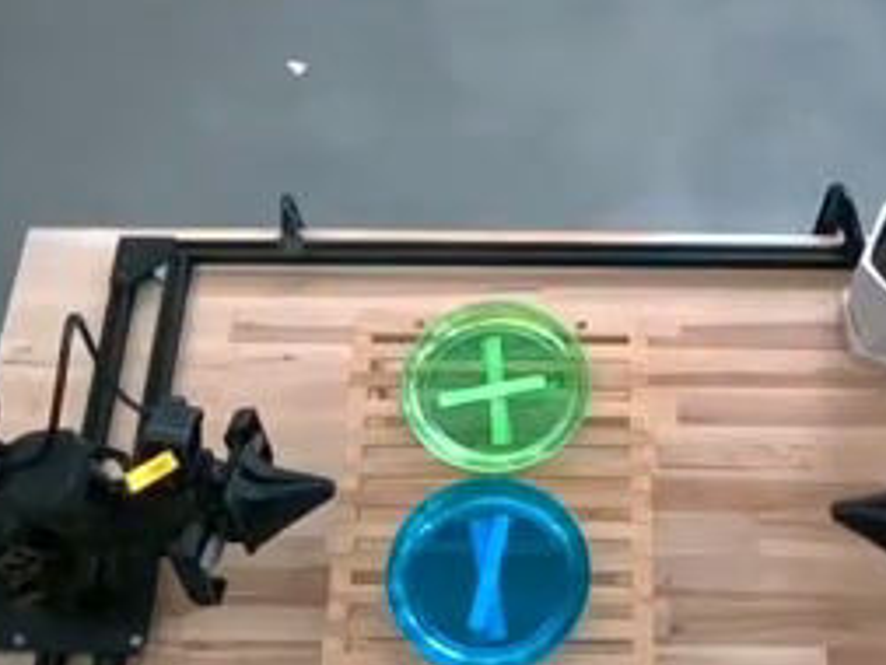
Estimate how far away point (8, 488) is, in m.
0.78
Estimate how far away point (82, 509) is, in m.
0.80
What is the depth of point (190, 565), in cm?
77.1
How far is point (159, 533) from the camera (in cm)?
84.1
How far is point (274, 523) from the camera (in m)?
0.85
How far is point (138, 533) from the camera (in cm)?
84.1
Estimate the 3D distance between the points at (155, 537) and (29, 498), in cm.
10.2
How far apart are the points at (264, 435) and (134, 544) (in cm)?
13.7
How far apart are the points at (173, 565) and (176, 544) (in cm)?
1.5
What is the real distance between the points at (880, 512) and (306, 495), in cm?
45.0
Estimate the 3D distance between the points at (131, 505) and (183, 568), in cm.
9.2
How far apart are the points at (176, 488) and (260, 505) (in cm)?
6.2
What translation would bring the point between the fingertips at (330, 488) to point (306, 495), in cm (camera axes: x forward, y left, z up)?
-0.8, 1.7, -0.5
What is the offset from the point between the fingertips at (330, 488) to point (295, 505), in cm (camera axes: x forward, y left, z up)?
-0.5, 2.5, -1.3
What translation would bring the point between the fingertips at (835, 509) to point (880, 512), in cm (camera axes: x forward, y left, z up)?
-1.9, -3.2, -0.1
